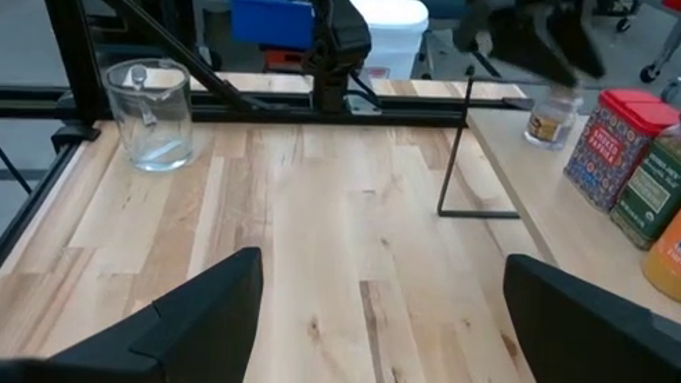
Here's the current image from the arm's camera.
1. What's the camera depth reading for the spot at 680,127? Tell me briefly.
30.1 cm, roughly.
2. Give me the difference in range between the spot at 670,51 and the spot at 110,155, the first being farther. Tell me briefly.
Roughly 254.2 cm farther from the camera.
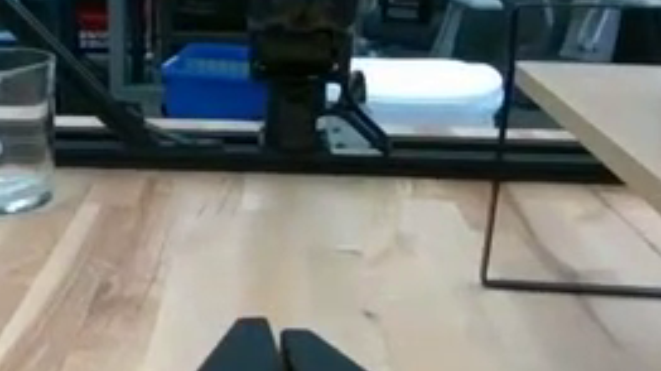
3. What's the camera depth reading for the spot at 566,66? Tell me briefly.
52.1 cm, roughly.
